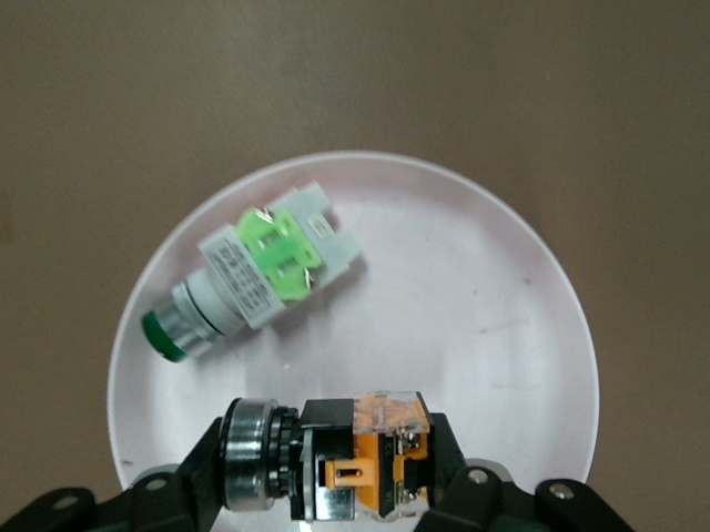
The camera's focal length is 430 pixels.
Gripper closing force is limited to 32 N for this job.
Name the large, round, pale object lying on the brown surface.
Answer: A plate
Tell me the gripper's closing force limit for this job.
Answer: 32 N
Is the spot at pixel (691, 358) out past 7.8 centimeters from the camera?
Answer: Yes.
Could you work out the distance between the switch near (361, 459) and the pink plate near (521, 288), in cm?
Answer: Roughly 9.7 centimeters.
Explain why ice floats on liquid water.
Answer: Ice is less dense than liquid water because its molecules are spaced farther apart.
Need to know if the spot at pixel (501, 85) is further from the camera than the switch near (361, 459).
Answer: Yes.
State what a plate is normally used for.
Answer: It is normally used for serving or holding food.
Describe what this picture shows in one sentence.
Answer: A gripper holds one electrical switch component over a pale round plate, with another one lying on the plate, against a brown surface.
